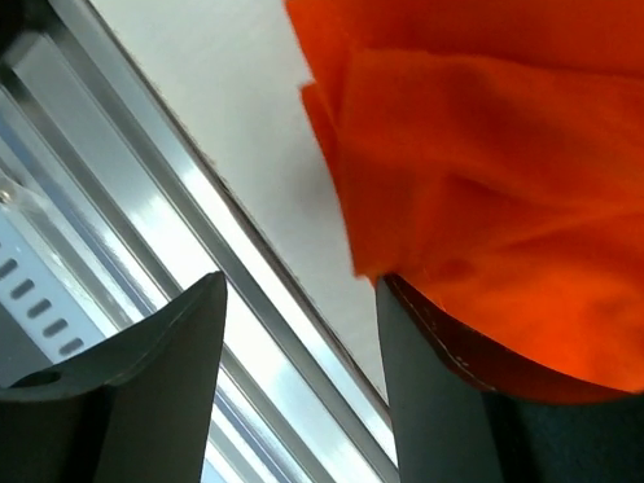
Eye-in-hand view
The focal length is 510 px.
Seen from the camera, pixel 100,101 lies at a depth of 7 inches.
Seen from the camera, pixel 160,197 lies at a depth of 7 inches.
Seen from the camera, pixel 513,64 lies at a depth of 5 inches.
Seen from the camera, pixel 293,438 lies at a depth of 9 inches.
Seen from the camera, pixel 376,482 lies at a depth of 9 inches.
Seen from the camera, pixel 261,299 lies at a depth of 8 inches.
